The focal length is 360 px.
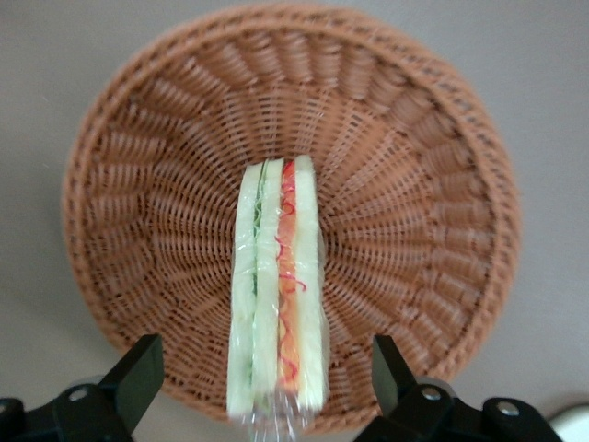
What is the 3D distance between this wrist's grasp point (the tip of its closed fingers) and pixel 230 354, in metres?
0.037

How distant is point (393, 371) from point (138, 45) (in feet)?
0.848

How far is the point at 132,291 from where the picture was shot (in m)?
0.274

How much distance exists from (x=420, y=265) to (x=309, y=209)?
0.362ft

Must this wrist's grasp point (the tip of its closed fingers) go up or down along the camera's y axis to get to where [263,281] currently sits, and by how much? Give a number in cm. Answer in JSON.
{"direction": "up", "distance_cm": 2.2}

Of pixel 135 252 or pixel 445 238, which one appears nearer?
pixel 445 238

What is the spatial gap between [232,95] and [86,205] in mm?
123

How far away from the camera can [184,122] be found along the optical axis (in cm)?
25.1

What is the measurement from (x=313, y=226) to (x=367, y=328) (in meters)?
0.124

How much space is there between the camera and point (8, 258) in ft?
1.001

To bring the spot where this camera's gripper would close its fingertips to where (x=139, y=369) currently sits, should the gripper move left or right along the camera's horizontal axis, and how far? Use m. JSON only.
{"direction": "left", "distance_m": 0.044}

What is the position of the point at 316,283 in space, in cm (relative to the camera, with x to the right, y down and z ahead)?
(1.0, 3.2, 19.7)

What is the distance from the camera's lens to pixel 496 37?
231 millimetres

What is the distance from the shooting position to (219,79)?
230 millimetres

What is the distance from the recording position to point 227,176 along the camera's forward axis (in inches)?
10.26

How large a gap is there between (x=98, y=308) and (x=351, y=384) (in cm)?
19.7

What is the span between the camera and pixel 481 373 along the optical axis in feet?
1.017

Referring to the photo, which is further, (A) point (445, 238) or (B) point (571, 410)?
(B) point (571, 410)

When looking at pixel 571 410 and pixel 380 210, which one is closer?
pixel 380 210

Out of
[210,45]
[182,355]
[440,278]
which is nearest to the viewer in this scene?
[210,45]

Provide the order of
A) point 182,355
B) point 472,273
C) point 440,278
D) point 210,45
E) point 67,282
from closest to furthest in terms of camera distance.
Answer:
point 210,45 < point 472,273 < point 440,278 < point 182,355 < point 67,282

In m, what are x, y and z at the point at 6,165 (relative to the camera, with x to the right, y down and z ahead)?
(-0.228, -0.048, 0.279)

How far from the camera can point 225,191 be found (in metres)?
0.264

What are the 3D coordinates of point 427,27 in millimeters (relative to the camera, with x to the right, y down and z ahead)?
(85, -130, 232)

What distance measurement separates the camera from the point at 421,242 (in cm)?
26.5

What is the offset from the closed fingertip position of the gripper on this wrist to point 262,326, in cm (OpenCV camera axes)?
(-0.6, 0.0, 2.3)

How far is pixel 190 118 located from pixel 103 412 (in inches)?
7.89
